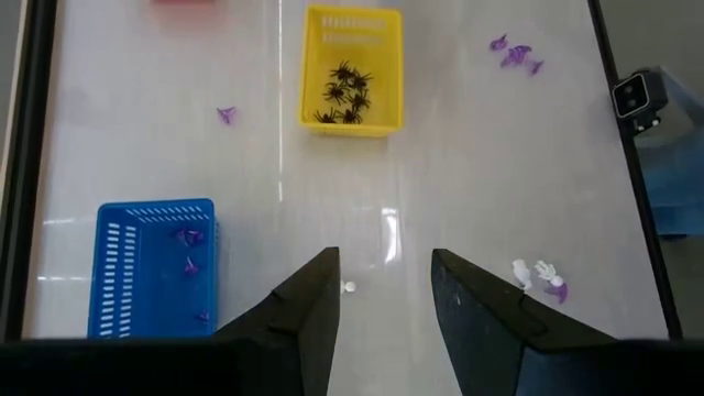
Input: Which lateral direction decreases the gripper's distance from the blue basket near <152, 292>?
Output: Left.
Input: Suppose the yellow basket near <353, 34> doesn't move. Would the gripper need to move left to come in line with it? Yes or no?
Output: Yes.
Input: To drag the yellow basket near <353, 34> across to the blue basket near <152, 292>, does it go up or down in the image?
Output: Down.
